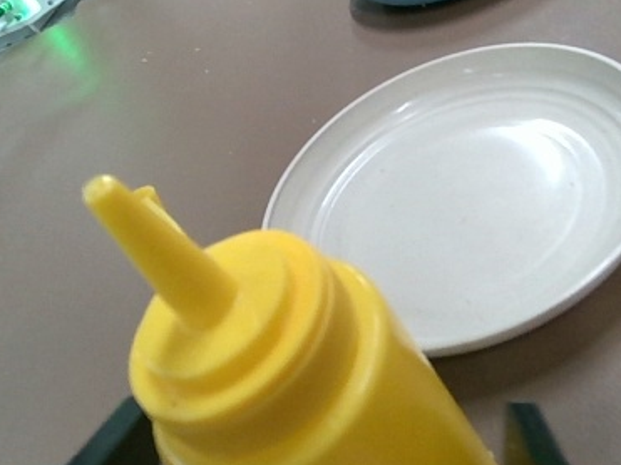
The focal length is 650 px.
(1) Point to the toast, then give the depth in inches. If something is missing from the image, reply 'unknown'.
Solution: unknown
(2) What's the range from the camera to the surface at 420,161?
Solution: about 13.6 inches
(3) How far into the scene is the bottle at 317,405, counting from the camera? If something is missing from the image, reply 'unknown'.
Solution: about 4.0 inches
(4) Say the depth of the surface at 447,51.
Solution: about 16.6 inches
